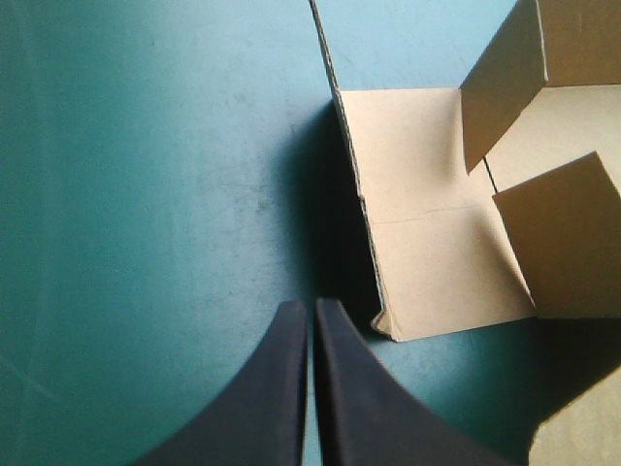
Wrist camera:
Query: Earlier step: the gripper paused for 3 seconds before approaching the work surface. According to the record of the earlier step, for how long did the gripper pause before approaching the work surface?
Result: 3 seconds
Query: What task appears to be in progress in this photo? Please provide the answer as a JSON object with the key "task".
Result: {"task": "handling or folding a brown cardboard box"}
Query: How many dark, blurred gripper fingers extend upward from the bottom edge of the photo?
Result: There are two dark gripper fingers.
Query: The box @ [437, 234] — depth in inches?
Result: Roughly 13.1 inches.
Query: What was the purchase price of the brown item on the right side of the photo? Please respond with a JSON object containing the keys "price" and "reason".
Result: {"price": null, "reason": "The price cannot be determined from the photo."}
